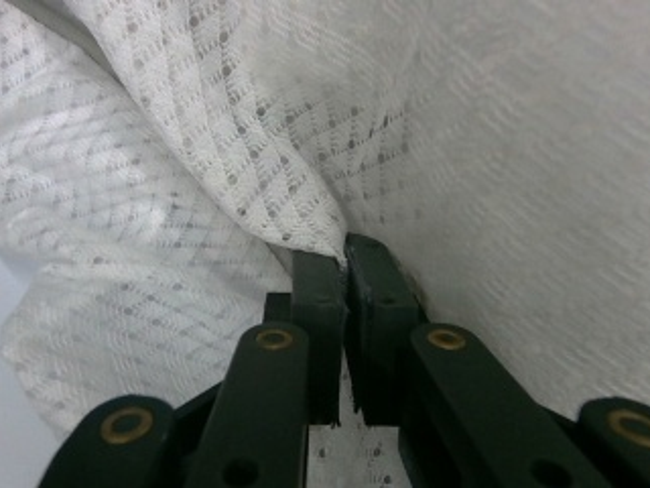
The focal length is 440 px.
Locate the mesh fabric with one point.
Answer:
(173,153)

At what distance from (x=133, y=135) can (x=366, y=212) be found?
2.47 inches

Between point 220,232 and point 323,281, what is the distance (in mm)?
36

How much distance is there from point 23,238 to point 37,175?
0.055ft

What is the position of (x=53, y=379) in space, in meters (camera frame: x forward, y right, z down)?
(0.101, -0.065, 0.032)

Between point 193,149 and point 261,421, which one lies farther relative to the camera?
point 193,149

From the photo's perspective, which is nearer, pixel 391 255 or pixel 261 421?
pixel 261 421

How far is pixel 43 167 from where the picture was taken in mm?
109

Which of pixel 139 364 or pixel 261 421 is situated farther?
pixel 139 364

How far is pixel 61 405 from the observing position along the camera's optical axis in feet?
0.331

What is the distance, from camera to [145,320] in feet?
0.344

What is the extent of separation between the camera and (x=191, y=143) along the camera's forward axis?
0.101 meters

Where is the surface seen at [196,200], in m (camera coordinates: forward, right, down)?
(0.110, -0.033, -0.011)

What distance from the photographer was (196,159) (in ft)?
0.332

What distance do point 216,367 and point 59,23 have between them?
100mm

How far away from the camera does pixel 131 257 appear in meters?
0.108

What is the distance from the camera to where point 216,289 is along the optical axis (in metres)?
0.108

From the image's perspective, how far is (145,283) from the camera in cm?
10.6
